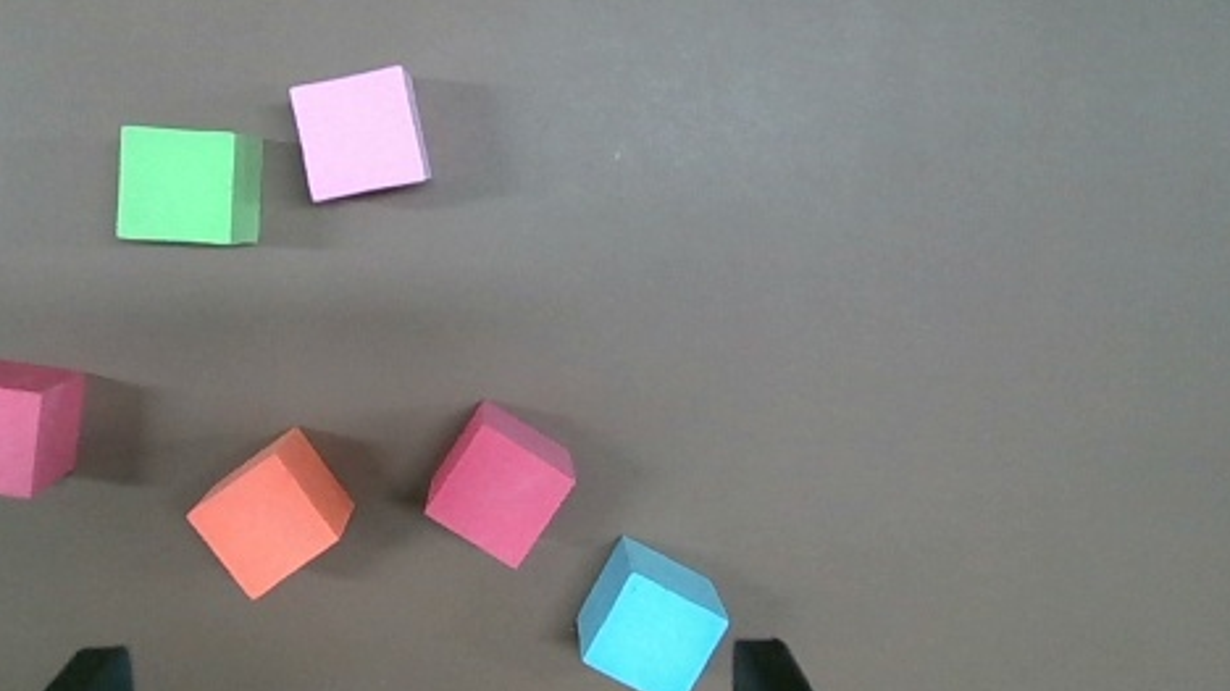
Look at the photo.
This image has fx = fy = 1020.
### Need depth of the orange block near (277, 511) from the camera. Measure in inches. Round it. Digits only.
21

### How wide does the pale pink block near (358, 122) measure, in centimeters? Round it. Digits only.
6

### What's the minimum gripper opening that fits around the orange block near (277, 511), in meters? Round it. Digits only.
0.07

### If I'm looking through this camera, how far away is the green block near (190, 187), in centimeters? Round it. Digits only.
52

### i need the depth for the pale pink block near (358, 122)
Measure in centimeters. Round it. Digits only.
51

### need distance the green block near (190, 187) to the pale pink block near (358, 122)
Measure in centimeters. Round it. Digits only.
9

